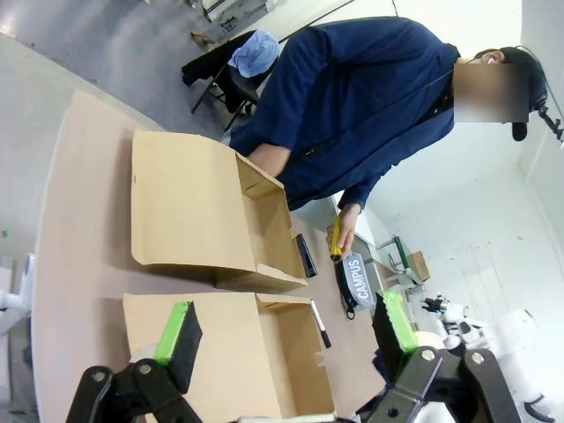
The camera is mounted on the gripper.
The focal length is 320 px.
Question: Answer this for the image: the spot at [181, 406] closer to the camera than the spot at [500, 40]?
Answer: yep

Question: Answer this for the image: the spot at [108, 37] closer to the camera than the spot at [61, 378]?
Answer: nope

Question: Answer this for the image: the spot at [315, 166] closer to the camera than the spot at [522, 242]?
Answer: yep

